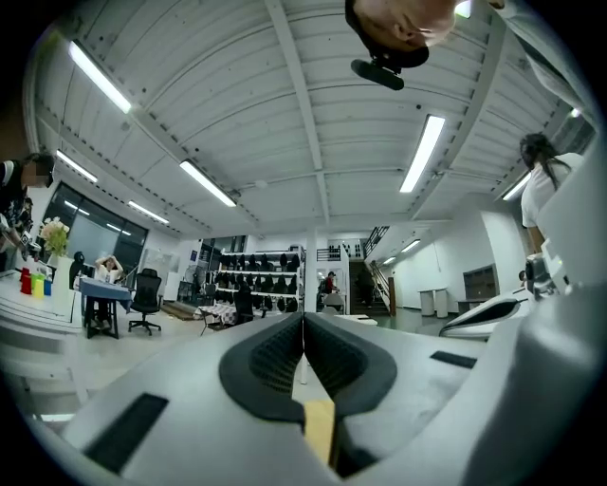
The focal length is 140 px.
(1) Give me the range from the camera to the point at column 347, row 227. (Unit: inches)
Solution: 134.4 inches
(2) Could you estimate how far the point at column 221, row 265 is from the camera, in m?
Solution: 3.177 meters
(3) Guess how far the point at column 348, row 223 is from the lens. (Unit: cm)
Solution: 336.3 centimeters
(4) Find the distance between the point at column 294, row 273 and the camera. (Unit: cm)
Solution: 268.9 centimeters
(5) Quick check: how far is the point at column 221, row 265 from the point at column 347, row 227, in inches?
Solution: 126.3 inches
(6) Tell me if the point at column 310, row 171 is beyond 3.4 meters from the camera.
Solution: no
